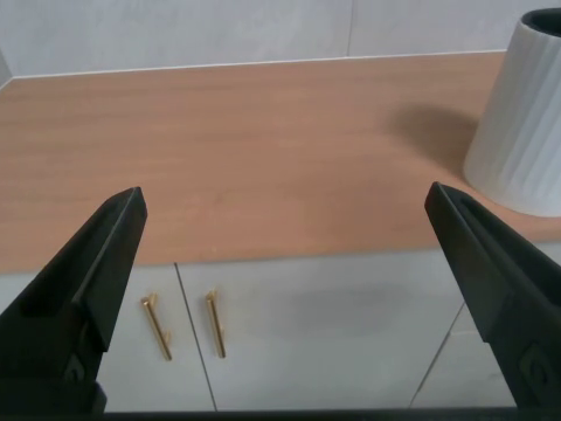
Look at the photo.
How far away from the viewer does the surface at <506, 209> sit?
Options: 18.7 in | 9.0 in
18.7 in
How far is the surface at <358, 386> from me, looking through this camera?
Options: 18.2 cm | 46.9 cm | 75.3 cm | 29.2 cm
75.3 cm
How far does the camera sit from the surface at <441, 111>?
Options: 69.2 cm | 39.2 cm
69.2 cm
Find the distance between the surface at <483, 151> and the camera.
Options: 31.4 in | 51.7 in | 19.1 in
19.1 in
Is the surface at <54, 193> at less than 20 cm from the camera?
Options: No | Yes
No
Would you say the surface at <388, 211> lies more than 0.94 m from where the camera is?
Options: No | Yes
No
